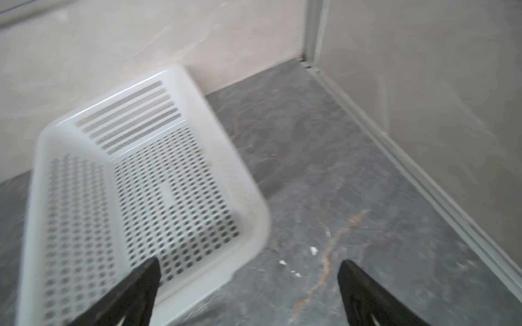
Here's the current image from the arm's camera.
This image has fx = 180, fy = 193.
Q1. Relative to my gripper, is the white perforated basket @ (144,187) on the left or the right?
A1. left

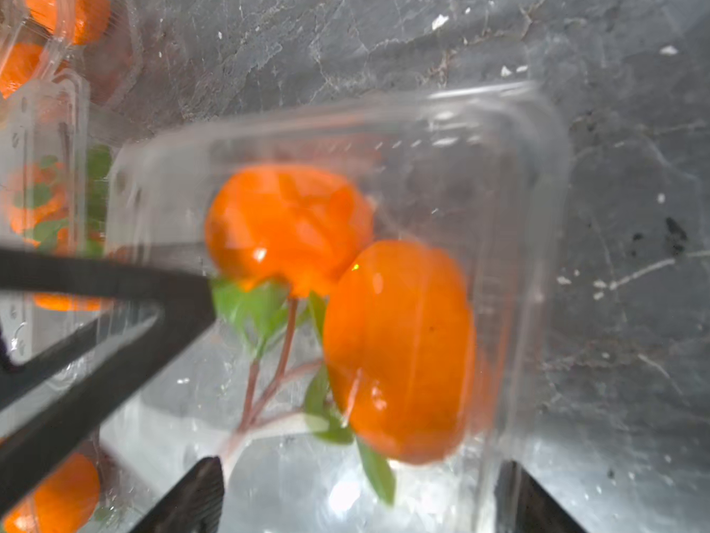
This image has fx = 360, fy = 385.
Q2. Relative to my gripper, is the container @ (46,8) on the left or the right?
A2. left

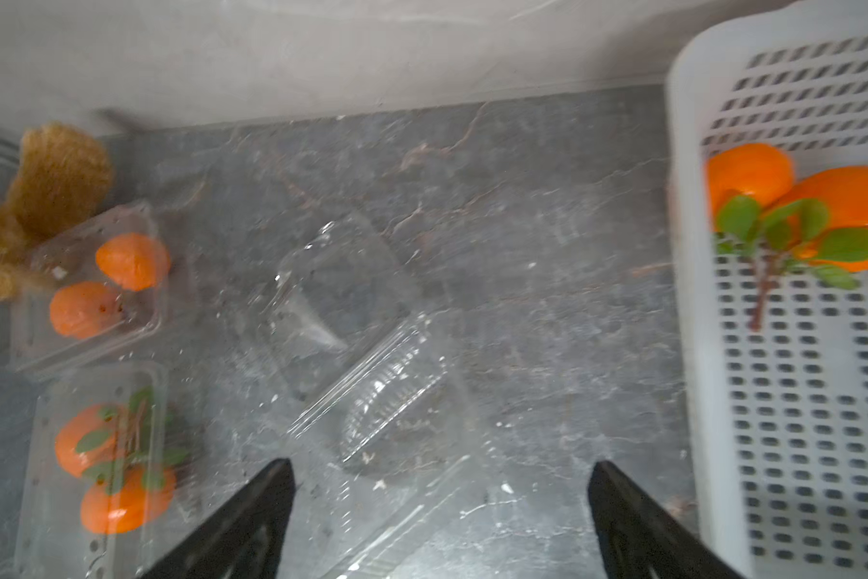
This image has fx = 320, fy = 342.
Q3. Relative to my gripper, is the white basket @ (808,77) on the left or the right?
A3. right

